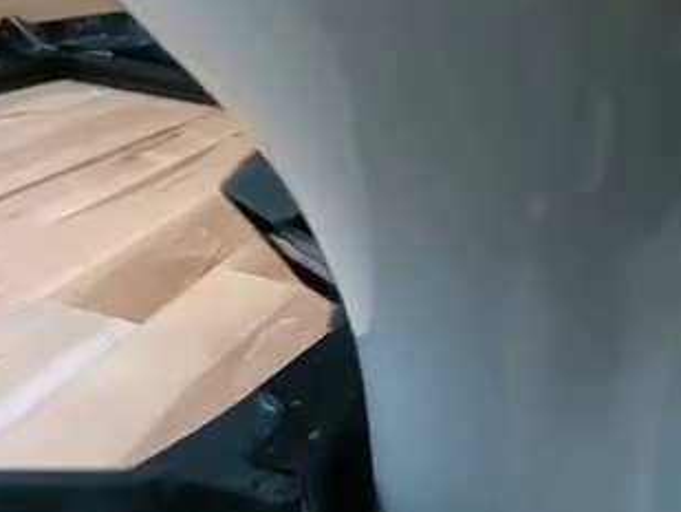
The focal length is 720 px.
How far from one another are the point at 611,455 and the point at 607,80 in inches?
1.27

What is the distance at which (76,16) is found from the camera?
648mm

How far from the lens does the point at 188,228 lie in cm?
33.2

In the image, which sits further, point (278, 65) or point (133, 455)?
point (133, 455)

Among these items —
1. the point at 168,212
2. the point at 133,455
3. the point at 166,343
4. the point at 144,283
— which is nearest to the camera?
the point at 133,455

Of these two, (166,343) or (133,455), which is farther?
(166,343)

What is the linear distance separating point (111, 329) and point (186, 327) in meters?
0.025

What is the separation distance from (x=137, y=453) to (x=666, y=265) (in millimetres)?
180

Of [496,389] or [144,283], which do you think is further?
[144,283]

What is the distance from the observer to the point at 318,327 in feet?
0.865

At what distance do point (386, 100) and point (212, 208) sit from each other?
0.992 feet

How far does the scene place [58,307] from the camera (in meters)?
0.270

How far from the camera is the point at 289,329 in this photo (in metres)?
0.262

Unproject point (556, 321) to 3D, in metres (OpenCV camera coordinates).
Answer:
(0.018, 0.005, 0.058)

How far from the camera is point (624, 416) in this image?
5.9cm

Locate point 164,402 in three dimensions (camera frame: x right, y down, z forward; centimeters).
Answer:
(-5.2, 4.4, 22.5)

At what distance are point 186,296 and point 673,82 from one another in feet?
0.813

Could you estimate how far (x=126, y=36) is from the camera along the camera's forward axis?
622mm

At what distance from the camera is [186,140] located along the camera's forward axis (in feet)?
1.428

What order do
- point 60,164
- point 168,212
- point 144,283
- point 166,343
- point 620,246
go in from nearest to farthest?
point 620,246, point 166,343, point 144,283, point 168,212, point 60,164

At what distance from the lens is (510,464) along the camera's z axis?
63 mm

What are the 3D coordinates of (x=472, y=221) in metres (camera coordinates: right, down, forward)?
(0.011, -0.003, 0.057)
